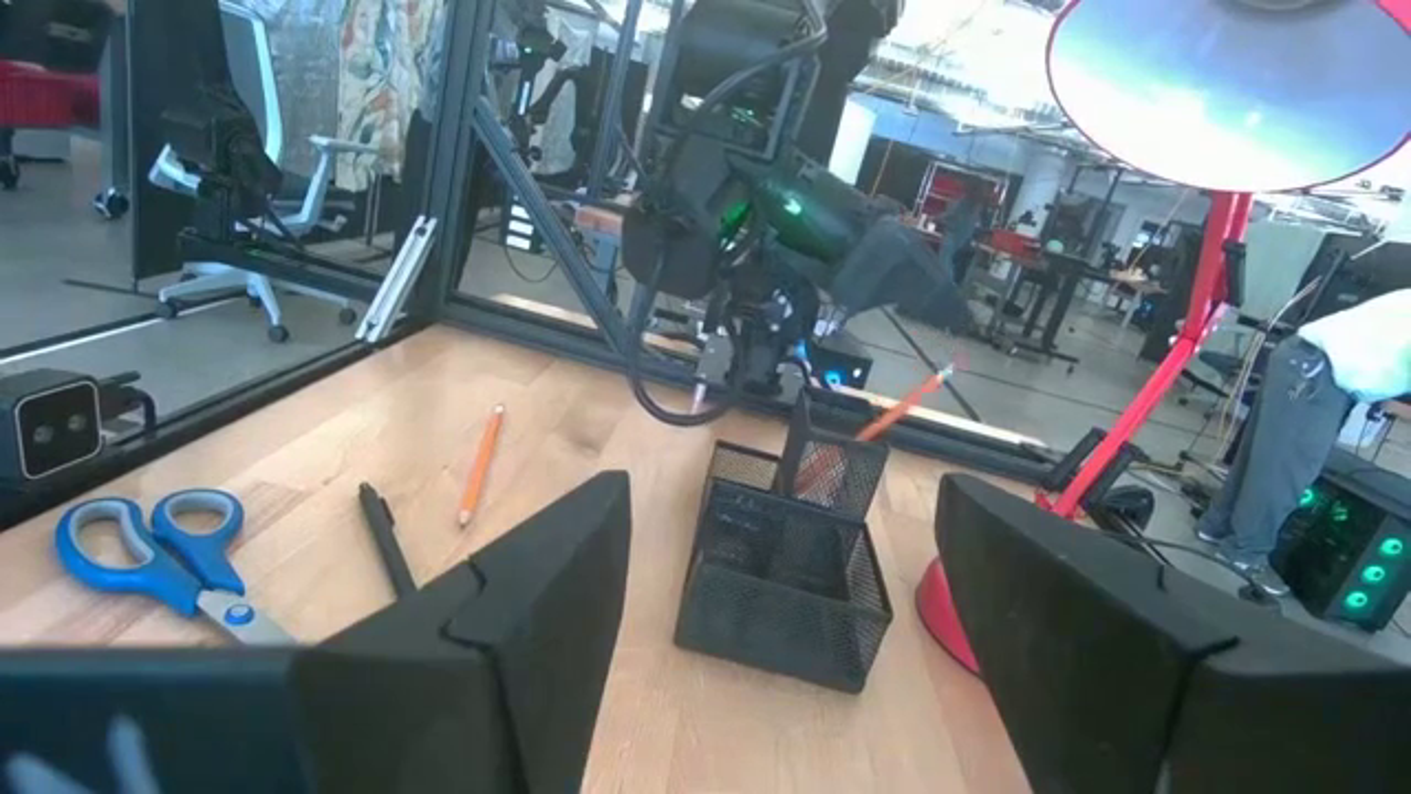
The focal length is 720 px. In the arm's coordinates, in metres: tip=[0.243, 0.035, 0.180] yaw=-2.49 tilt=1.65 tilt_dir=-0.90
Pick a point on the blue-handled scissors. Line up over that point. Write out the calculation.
Blue-handled scissors: pixel (184, 574)
Going straight down, the gripper lands: below the picture
Error right in the picture ≈ -0.216 m
Error up in the picture ≈ 0.201 m
Picture right, in the arm's axes = (cos(yaw), sin(yaw)) = (cos(-2.49), sin(-2.49)) = (-0.795, -0.606)
Picture up, in the arm's axes = (-sin(yaw), cos(yaw)) = (0.606, -0.795)
Move = error right · picture right + error up · picture up = -0.216 · (-0.795, -0.606) + 0.201 · (0.606, -0.795) = (0.294, -0.029) m
Goal = tip + move = (0.243, 0.035) + (0.294, -0.029) = (0.537, 0.006) m
Length of the move = √(0.294² + (-0.029)²) = 0.295 m
Lined up before moving (within 0.02 m)? 0.295 ≥ 0.02, so no
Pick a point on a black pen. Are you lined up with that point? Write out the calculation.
Black pen: pixel (375, 506)
Going straight down, the gripper lands: below the picture
Error right in the picture ≈ -0.165 m
Error up in the picture ≈ 0.292 m
Picture right, in the arm's axes = (cos(yaw), sin(yaw)) = (cos(-2.49), sin(-2.49)) = (-0.795, -0.606)
Picture up, in the arm's axes = (-sin(yaw), cos(yaw)) = (0.606, -0.795)
Move = error right · picture right + error up · picture up = -0.165 · (-0.795, -0.606) + 0.292 · (0.606, -0.795) = (0.308, -0.132) m
Goal = tip + move = (0.243, 0.035) + (0.308, -0.132) = (0.551, -0.097) m
Length of the move = √(0.308² + (-0.132)²) = 0.335 m
Lined up (within 0.02 m)? 0.335 ≥ 0.02, so no
